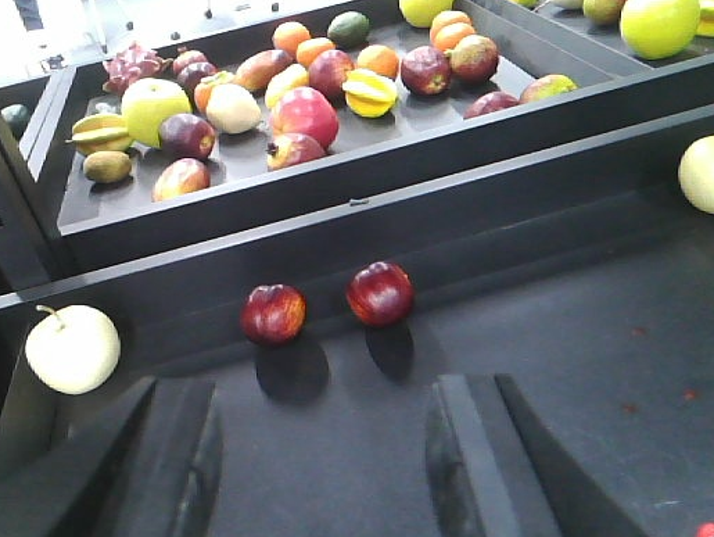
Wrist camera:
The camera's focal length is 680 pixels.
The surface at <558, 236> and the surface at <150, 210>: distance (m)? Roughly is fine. 0.47 m
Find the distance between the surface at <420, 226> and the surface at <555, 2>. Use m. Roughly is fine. 0.79 m
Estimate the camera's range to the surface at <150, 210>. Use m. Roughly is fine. 0.80 m
